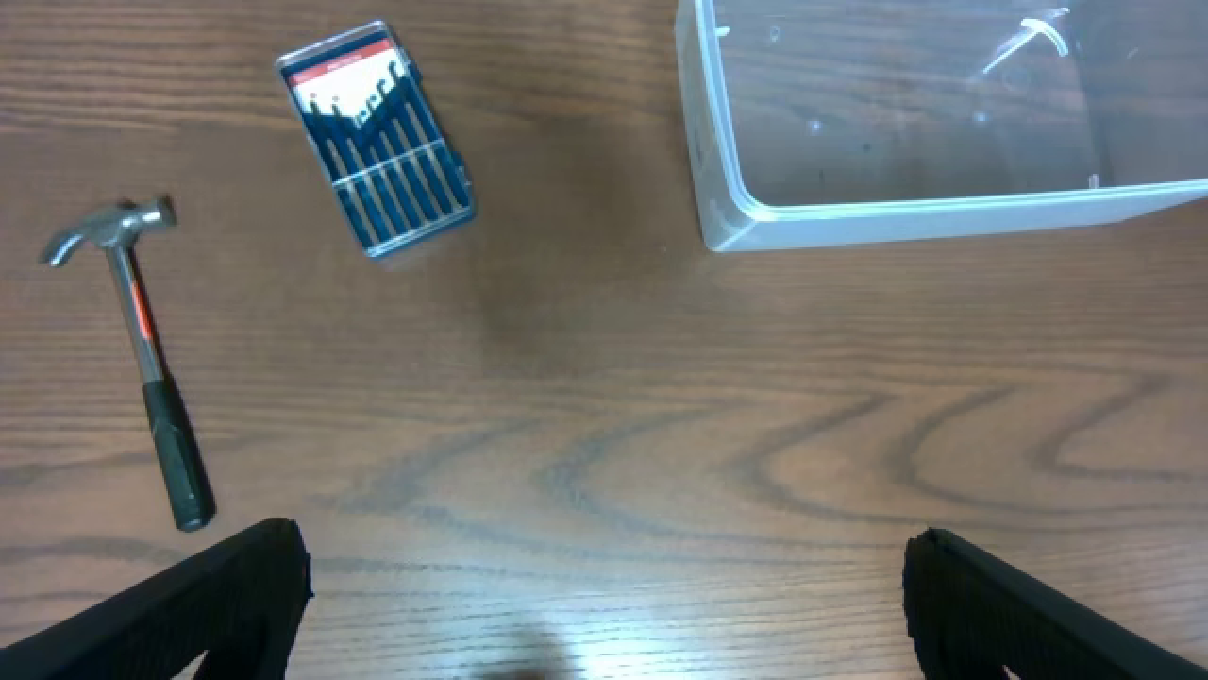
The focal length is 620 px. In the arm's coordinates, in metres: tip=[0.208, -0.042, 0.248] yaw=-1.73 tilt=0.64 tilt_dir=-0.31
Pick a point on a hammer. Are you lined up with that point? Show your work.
Hammer: at (110, 227)
Where the gripper would land if it went straight down: (553, 479)
Offset right in the picture ≈ -0.251 m
Offset up in the picture ≈ 0.135 m
Picture right, in the arm's axes = (cos(yaw), sin(yaw)) = (cos(-1.73), sin(-1.73)) = (-0.159, -0.987)
Picture up, in the arm's axes = (-sin(yaw), cos(yaw)) = (0.987, -0.159)
Move = offset right × picture right + offset up × picture up = -0.251 × (-0.159, -0.987) + 0.135 × (0.987, -0.159) = (0.173, 0.226) m
Target = tip + move = (0.208, -0.042) + (0.173, 0.226) = (0.381, 0.184) m
Length of the move = √(0.173² + 0.226²) = 0.285 m
Lined up (within 0.02 m)? 0.285 ≥ 0.02, so no
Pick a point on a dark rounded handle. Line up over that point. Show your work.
Dark rounded handle: at (191, 497)
Where the gripper would land if it went straight down: (553, 479)
Offset right in the picture ≈ -0.190 m
Offset up in the picture ≈ -0.011 m
Picture right, in the arm's axes = (cos(yaw), sin(yaw)) = (cos(-1.73), sin(-1.73)) = (-0.159, -0.987)
Picture up, in the arm's axes = (-sin(yaw), cos(yaw)) = (0.987, -0.159)
Move = offset right × picture right + offset up × picture up = -0.190 × (-0.159, -0.987) + (-0.011) × (0.987, -0.159) = (0.019, 0.189) m
Target = tip + move = (0.208, -0.042) + (0.019, 0.189) = (0.227, 0.147) m
Length of the move = √(0.019² + 0.189²) = 0.190 m
Lined up before the move (within 0.02 m)? 0.190 ≥ 0.02, so no
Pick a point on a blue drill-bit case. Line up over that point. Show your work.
Blue drill-bit case: at (391, 163)
Where the gripper would land if it went straight down: (553, 479)
Offset right in the picture ≈ -0.100 m
Offset up in the picture ≈ 0.179 m
Picture right, in the arm's axes = (cos(yaw), sin(yaw)) = (cos(-1.73), sin(-1.73)) = (-0.159, -0.987)
Picture up, in the arm's axes = (-sin(yaw), cos(yaw)) = (0.987, -0.159)
Move = offset right × picture right + offset up × picture up = -0.100 × (-0.159, -0.987) + 0.179 × (0.987, -0.159) = (0.193, 0.070) m
Target = tip + move = (0.208, -0.042) + (0.193, 0.070) = (0.401, 0.028) m
Length of the move = √(0.193² + 0.070²) = 0.205 m
Lined up before the move (within 0.02 m)? 0.205 ≥ 0.02, so no
